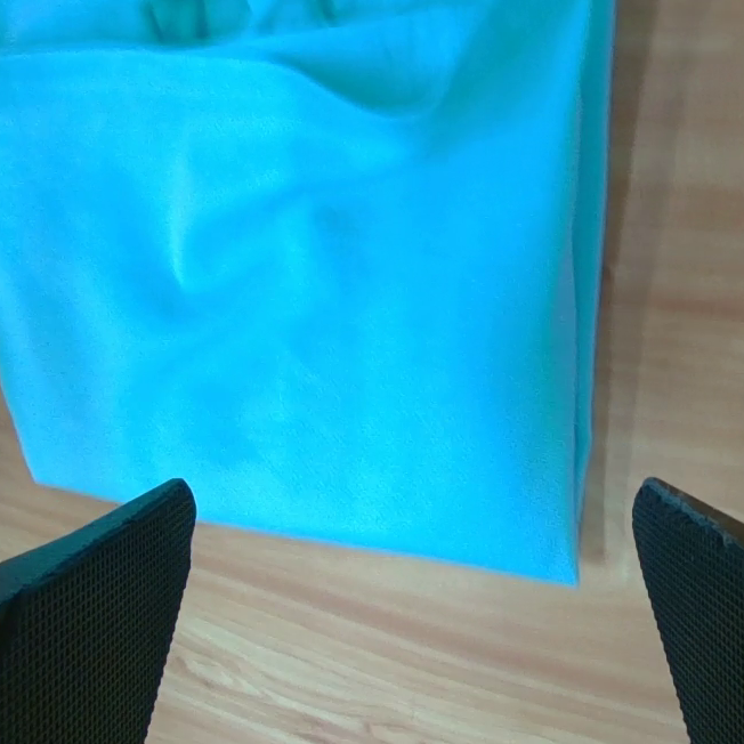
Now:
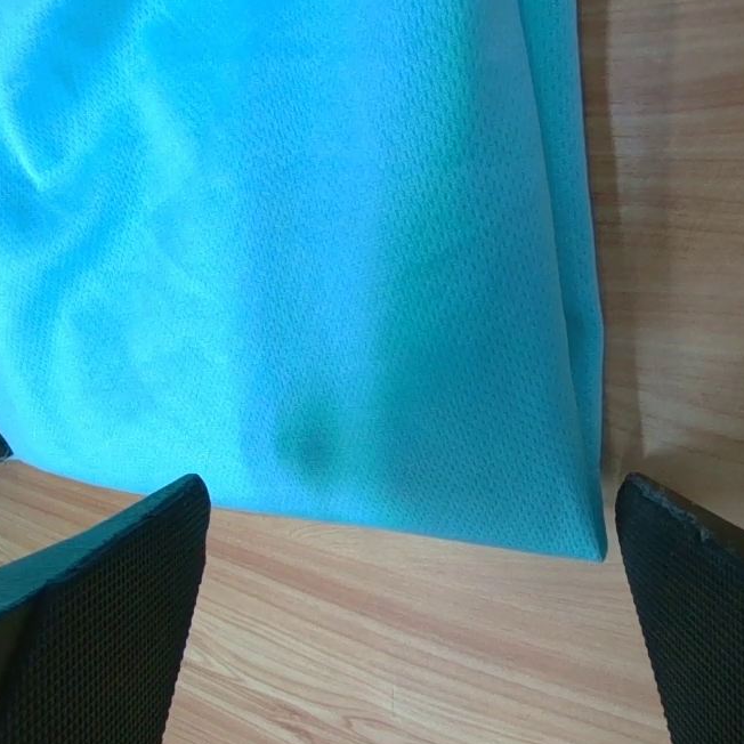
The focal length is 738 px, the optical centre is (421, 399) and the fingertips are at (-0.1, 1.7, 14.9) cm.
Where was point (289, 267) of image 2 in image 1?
[397, 374]
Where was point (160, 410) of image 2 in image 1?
[259, 461]
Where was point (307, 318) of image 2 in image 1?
[405, 409]
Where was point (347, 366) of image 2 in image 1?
[426, 442]
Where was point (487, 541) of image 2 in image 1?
[512, 570]
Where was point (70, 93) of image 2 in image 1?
[234, 234]
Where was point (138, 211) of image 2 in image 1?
[273, 322]
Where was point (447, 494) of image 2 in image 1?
[487, 534]
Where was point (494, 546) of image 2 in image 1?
[517, 575]
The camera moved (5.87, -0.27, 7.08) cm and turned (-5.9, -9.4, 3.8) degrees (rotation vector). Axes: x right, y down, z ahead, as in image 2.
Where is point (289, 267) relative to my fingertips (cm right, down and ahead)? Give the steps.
Match in image 1: (397, 374)
Lens distortion: small
Corrected for the turn = (397, 374) rotated by (5.9, 9.4, -3.8) degrees = (515, 294)
Disparity in x = 515 - 289 = 226 px
Pixels from centre = 515 - 421 = 94 px
Depth = (focal length · move right - pixels from centre · move ahead) / disparity = (738 · 5.87 - 94 · 7.08) / 226 = (4332.06 - 665.52) / 226 = 3666.54 / 226 = 16.2 cm
Right of the camera = (x - centre x) · depth / focal length = (289 - 421) · 16.2 / 738 = -2.9 cm
Down from the camera = (y - centre y) · depth / focal length = (267 - 399) · 16.2 / 738 = -2.9 cm
From the fingertips = (right, down, depth) - fingertips = (-2.9, -2.9, 16.2) - (-0.1, 1.7, 14.9) = (-2.8, -4.6, 1.3) cm
Is that point where the fingertips would close? no
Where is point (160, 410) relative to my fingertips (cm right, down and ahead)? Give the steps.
Match in image 1: (259, 461)
Lens distortion: small
Corrected for the turn = (259, 461) rotated by (5.9, 9.4, -3.8) degrees = (385, 391)
Disparity in x = 385 - 160 = 225 px
Pixels from centre = 385 - 421 = -36 px
Depth = (focal length · move right - pixels from centre · move ahead) / disparity = (738 · 5.87 - (-36) · 7.08) / 225 = (4332.06 - (-254.88)) / 225 = 4586.94 / 225 = 20.4 cm
Right of the camera = (x - centre x) · depth / focal length = (160 - 421) · 20.4 / 738 = -7.2 cm
Down from the camera = (y - centre y) · depth / focal length = (410 - 399) · 20.4 / 738 = 0.3 cm
From the fingertips = (right, down, depth) - fingertips = (-7.2, 0.3, 20.4) - (-0.1, 1.7, 14.9) = (-7.1, -1.4, 5.5) cm
Is that point where the fingertips would close? no
